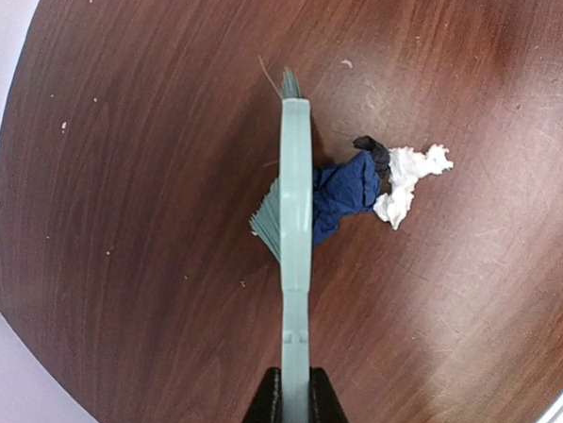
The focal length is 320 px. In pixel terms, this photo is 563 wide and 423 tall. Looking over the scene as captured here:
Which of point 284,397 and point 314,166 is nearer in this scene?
point 284,397

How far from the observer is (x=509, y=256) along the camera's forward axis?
0.169 m

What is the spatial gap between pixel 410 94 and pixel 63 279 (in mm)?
378

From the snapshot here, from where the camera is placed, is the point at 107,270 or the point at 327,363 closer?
the point at 327,363

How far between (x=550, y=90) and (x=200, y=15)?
262 millimetres

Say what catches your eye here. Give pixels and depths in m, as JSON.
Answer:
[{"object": "small black wad", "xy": [371, 150], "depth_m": 0.189}, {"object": "dark-blue wad", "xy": [346, 194], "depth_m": 0.184}, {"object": "white wad", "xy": [407, 179], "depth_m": 0.185}, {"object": "mint-green hand brush", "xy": [295, 217], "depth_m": 0.096}]

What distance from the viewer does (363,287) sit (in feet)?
0.660

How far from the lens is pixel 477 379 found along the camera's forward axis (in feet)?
0.597

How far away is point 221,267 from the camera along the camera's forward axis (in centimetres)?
23.1

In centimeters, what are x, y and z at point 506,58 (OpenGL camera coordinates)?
(14.6, 10.2, -15.5)

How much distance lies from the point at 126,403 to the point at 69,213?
22.4cm

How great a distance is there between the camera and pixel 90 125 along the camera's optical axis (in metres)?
0.258

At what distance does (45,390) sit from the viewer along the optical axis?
34.5cm

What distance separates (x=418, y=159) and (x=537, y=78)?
0.106 metres

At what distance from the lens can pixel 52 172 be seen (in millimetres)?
283

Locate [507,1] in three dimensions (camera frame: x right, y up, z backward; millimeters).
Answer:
(155, 147, -147)

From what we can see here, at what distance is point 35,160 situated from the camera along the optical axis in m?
0.293

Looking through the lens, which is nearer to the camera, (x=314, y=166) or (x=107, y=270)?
(x=314, y=166)
